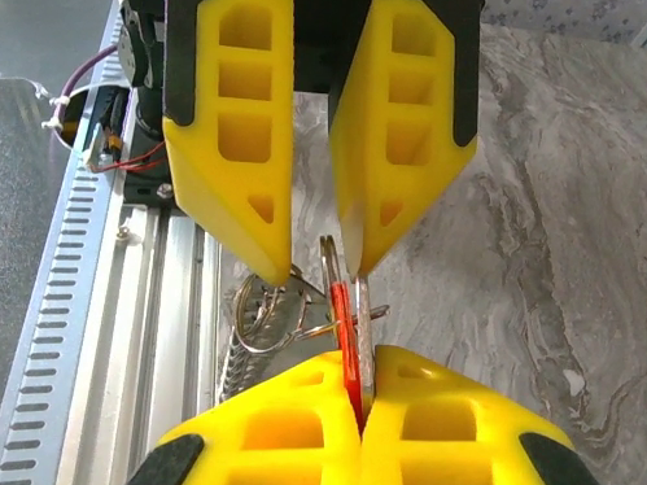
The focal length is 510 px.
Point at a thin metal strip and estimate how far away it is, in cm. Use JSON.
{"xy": [25, 445], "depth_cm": 30.6}
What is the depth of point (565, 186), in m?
0.571
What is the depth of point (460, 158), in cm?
11.3
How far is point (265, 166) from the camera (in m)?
0.102
